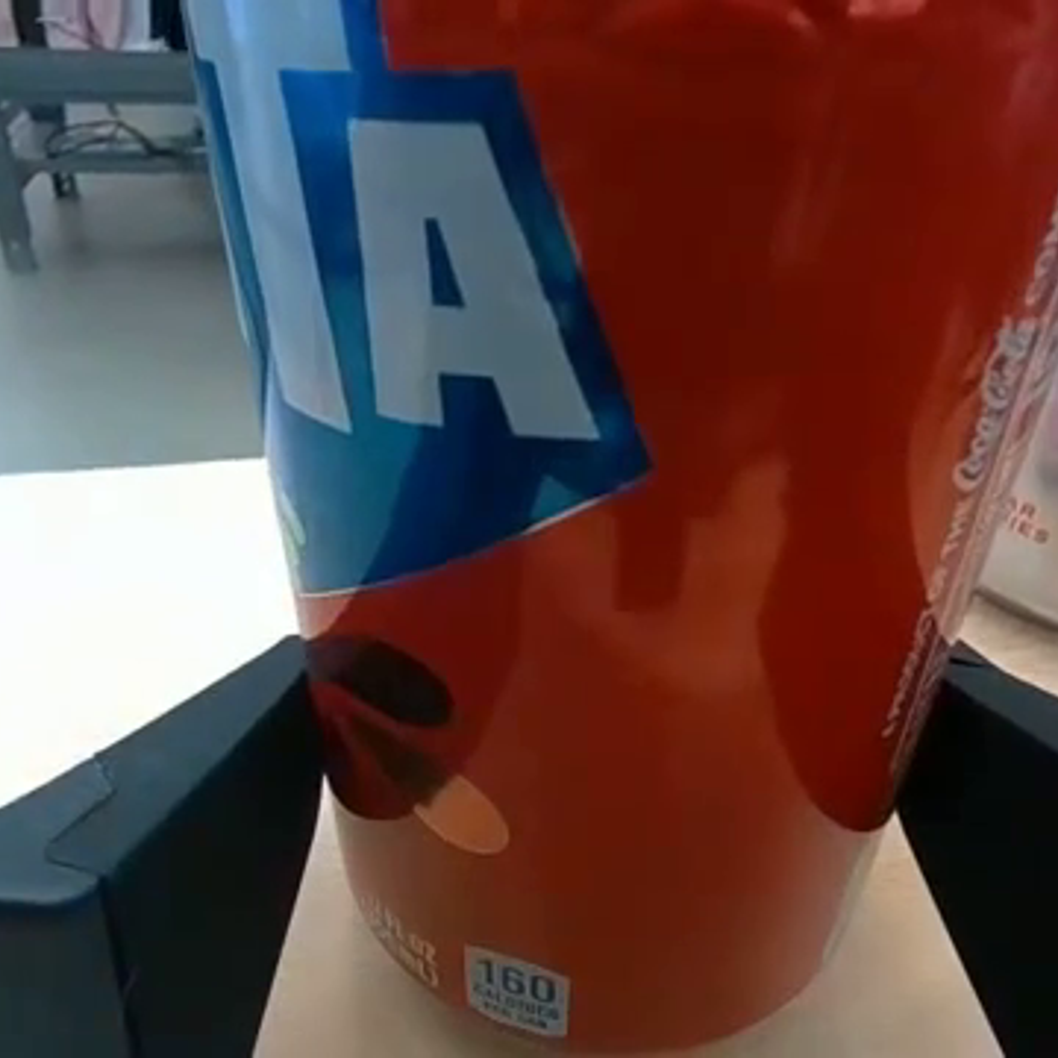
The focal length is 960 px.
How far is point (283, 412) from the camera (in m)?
0.070
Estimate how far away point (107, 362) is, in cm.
221.8
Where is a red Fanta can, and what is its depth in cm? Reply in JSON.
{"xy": [662, 245], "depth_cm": 5.0}
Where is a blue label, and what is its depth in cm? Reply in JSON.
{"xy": [454, 430], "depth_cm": 6.0}
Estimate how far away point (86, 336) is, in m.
2.316
